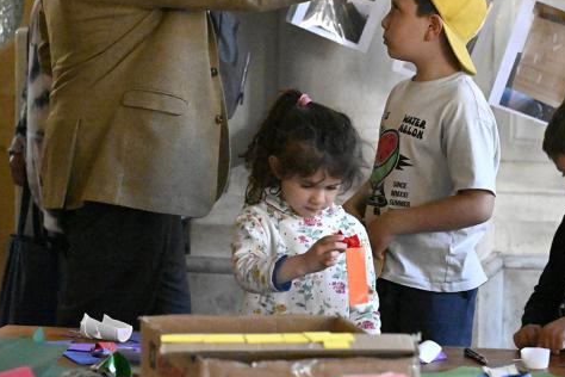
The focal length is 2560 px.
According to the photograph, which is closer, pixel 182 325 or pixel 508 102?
pixel 182 325

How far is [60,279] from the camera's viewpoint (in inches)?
259

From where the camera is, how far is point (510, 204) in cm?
734

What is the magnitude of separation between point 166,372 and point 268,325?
0.32 m

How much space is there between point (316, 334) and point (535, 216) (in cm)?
384

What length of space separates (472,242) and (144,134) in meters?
0.77

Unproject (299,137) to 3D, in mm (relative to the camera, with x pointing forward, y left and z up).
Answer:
(4936, -33, 98)

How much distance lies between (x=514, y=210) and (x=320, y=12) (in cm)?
85

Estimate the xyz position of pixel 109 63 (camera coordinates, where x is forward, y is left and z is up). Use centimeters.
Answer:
(566, 38, 28)

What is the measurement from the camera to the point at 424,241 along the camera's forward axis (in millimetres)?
5624

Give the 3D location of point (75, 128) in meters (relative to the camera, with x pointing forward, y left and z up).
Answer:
(5.71, 0.46, 0.13)

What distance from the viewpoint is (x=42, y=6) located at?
6.27 metres

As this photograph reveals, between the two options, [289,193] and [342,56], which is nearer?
[289,193]

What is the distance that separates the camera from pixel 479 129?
552 centimetres

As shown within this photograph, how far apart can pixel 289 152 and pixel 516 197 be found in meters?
2.45

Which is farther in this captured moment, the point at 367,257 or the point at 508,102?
the point at 508,102

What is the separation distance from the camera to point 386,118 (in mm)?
5773

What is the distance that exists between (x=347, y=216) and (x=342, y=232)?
0.11 m

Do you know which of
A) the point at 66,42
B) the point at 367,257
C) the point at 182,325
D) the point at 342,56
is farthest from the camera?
the point at 342,56

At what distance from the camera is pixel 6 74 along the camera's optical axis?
8.20 meters

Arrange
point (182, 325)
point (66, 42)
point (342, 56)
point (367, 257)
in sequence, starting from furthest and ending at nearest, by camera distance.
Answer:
1. point (342, 56)
2. point (66, 42)
3. point (367, 257)
4. point (182, 325)

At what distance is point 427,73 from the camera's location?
5.67 m

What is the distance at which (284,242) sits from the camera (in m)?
4.95
